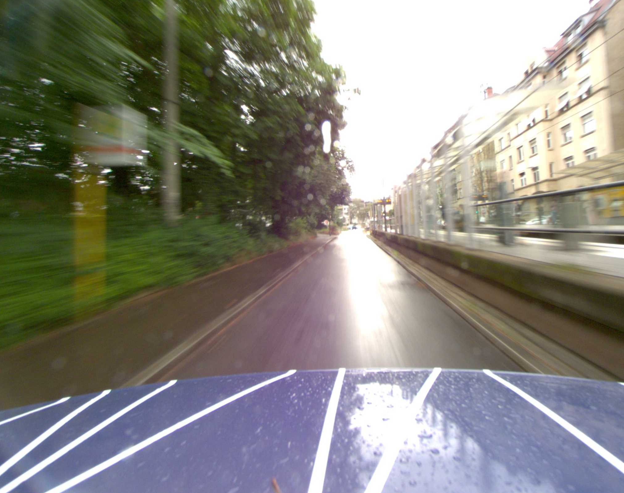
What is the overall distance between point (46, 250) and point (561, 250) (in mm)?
7423

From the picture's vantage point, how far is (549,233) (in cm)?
300

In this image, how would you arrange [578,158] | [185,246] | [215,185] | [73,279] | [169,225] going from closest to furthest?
[73,279]
[185,246]
[169,225]
[215,185]
[578,158]

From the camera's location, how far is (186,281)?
7.81 meters

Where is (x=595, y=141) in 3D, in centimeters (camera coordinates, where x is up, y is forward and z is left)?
(944, 2211, -2564)

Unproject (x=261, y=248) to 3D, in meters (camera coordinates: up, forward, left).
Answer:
(-0.07, 14.67, 2.43)

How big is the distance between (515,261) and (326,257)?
9682 mm

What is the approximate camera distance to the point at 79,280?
4925mm

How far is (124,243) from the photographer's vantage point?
7.11 m

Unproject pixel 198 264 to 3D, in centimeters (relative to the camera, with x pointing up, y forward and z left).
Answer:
(-47, 845, 315)

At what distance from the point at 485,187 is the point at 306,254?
3408cm

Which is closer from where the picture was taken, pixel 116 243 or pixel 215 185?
pixel 116 243

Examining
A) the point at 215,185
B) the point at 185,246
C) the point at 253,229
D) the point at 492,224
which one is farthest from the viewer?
the point at 253,229

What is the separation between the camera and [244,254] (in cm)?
1241

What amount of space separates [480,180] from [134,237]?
1643 inches

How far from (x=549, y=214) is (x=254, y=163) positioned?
36.4 feet

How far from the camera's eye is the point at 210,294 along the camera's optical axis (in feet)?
23.5

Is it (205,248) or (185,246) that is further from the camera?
(205,248)

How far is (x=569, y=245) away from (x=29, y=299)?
687 centimetres

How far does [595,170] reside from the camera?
38.2ft

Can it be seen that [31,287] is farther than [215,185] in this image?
No

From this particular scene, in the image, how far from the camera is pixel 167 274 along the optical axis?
274 inches

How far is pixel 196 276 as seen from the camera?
27.5 ft
